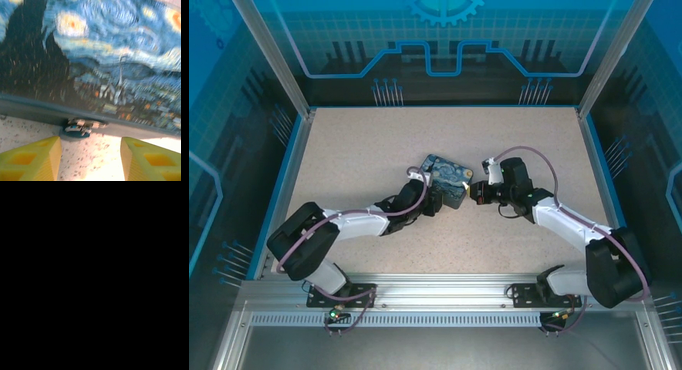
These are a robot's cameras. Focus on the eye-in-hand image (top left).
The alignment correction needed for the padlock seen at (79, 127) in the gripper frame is 0.8 centimetres to the left and 0.2 centimetres up.
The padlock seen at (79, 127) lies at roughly 10.4 centimetres from the camera.
